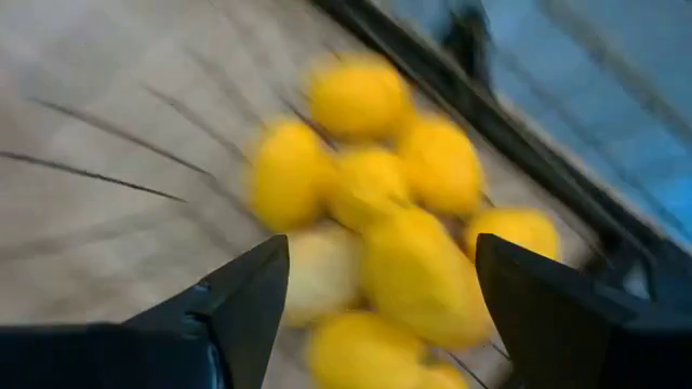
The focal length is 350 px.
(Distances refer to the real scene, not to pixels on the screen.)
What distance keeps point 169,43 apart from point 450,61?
0.631ft

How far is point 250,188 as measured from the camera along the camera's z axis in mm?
206

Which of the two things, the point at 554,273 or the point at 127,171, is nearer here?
the point at 554,273

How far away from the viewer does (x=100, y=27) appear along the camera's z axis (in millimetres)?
239

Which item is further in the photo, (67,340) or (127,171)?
(127,171)

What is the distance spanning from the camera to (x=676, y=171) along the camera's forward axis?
0.862 ft

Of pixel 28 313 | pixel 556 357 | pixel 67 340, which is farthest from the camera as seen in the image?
pixel 28 313

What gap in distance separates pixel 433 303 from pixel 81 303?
224 mm

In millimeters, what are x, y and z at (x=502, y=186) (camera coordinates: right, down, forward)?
(113, -6, 253)

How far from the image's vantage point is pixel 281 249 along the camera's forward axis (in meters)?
0.097

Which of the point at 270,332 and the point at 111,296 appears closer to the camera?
the point at 270,332

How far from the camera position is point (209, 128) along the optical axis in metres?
0.240

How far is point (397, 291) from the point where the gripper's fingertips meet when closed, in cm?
7.6

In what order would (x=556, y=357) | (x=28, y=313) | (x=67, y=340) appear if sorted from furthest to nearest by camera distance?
(x=28, y=313) → (x=556, y=357) → (x=67, y=340)

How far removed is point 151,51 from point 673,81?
38.4cm

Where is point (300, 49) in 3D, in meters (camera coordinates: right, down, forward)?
(-0.032, -0.102, 0.248)

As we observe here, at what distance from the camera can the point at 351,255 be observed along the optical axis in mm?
193

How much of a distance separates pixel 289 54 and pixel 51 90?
0.528 feet

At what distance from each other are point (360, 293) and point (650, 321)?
147 mm

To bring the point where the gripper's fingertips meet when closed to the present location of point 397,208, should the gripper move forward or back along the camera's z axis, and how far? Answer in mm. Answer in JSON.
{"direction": "forward", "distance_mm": 75}

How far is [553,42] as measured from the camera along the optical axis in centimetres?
25.9

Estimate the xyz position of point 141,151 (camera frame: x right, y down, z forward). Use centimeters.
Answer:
(-13.8, -2.9, 23.6)

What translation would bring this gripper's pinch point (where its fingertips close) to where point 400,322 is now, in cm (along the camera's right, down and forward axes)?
(1.8, 4.8, 7.3)

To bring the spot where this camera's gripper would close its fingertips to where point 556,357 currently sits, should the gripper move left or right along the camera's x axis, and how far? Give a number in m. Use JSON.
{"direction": "right", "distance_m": 0.032}

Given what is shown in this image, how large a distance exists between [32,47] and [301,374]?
11.21 inches

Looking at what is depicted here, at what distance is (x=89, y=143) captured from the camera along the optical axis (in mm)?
234

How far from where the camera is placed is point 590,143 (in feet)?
0.838
